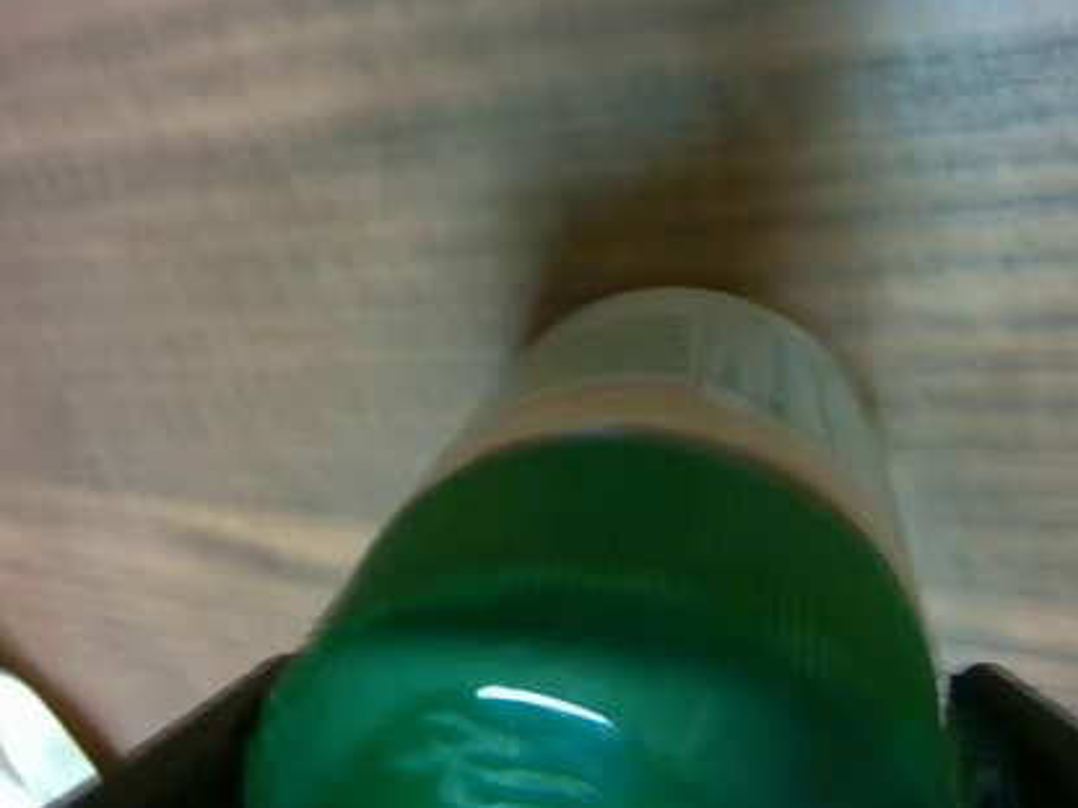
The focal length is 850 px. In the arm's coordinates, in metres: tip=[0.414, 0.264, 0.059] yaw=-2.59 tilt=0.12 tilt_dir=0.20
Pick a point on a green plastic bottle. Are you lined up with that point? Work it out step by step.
Green plastic bottle: pixel (609, 681)
Spot straight below the gripper: (698, 462)
Error right in the picture: about 0.001 m
Error up in the picture: about 0.028 m (measured in the arm's xy plane; from this camera angle, the point appears below the landing spot)
Picture right, in the arm's axes = (cos(yaw), sin(yaw)) = (cos(-2.59), sin(-2.59)) = (-0.852, -0.524)
Picture up, in the arm's axes = (-sin(yaw), cos(yaw)) = (0.524, -0.852)
Move = error right * picture right + error up * picture up = 0.001 * (-0.852, -0.524) + 0.028 * (0.524, -0.852) = (0.014, -0.024) m
Goal = tip + move = (0.414, 0.264) + (0.014, -0.024) = (0.428, 0.240) m
Distance to move = sqrt(0.014^2 + (-0.024)^2) = 0.028 m
Lined up (within 0.02 m)? 0.028 >= 0.02, so no
